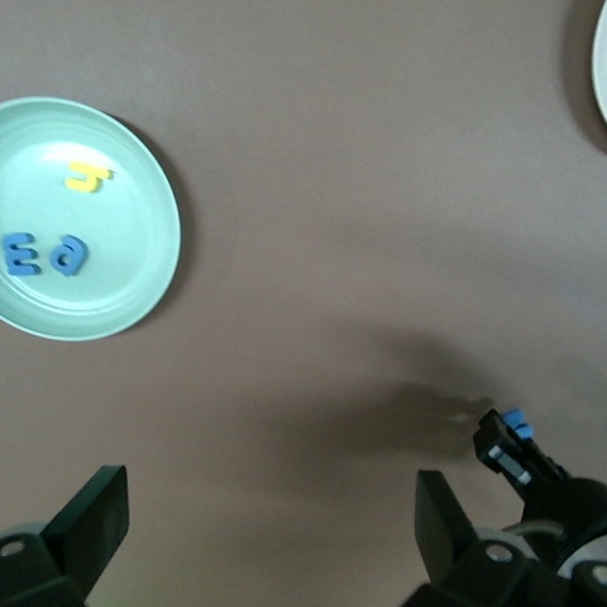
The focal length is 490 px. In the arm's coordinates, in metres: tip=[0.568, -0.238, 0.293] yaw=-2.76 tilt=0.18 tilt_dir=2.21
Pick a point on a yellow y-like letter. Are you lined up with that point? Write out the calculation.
Yellow y-like letter: pixel (89, 177)
Where the gripper would land: (276, 293)
Error right in the picture ≈ -0.153 m
Error up in the picture ≈ 0.108 m
Picture right, in the arm's axes = (cos(yaw), sin(yaw)) = (cos(-2.76), sin(-2.76)) = (-0.928, -0.372)
Picture up, in the arm's axes = (-sin(yaw), cos(yaw)) = (0.372, -0.928)
Move = error right × picture right + error up × picture up = -0.153 × (-0.928, -0.372) + 0.108 × (0.372, -0.928) = (0.182, -0.043) m
Goal = tip + move = (0.568, -0.238) + (0.182, -0.043) = (0.750, -0.281) m
Length of the move = √(0.182² + (-0.043)²) = 0.187 m
Lined up (within 0.02 m)? 0.187 ≥ 0.02, so no
